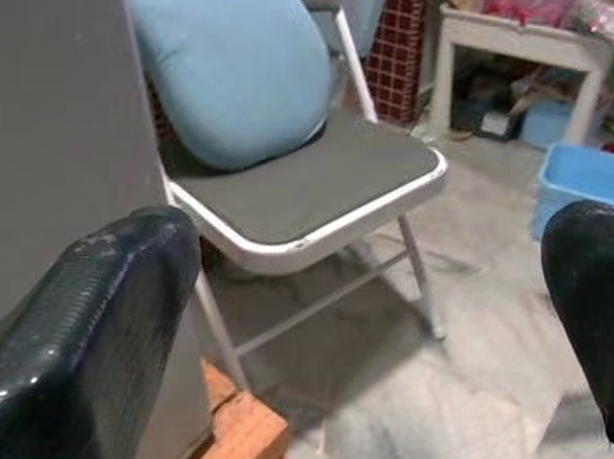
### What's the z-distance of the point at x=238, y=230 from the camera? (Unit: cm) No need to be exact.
76 centimetres.

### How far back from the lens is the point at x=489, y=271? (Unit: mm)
1285 millimetres.

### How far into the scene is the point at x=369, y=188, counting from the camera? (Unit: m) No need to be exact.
0.83 metres.

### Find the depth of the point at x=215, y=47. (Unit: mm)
795 millimetres.

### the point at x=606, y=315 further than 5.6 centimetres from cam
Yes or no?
Yes.

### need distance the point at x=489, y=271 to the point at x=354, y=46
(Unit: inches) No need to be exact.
24 inches.

